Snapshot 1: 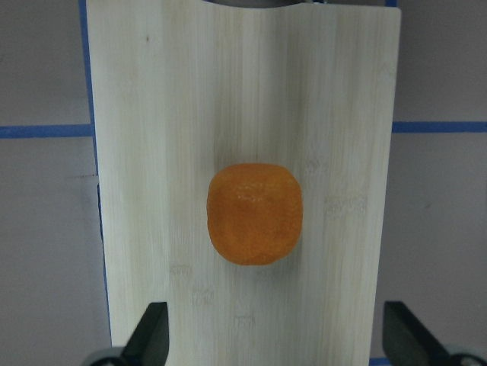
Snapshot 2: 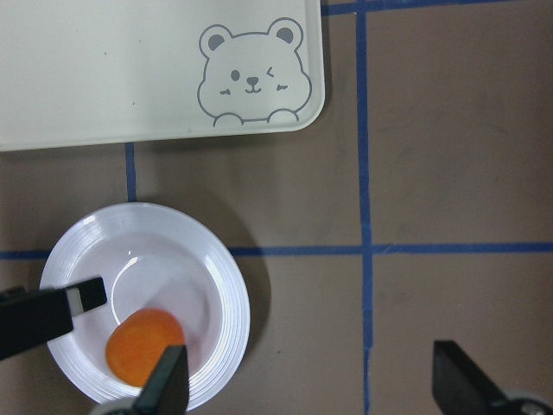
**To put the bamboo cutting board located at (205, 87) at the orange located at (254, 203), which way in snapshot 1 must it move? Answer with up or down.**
down

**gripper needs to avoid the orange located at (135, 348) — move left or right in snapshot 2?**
right

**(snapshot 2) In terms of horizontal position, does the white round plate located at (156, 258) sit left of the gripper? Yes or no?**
yes

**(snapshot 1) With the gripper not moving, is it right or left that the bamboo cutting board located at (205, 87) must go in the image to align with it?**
right

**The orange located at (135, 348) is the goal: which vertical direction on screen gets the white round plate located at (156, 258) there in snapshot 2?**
down

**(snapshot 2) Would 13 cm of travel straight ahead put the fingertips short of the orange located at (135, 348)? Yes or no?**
yes

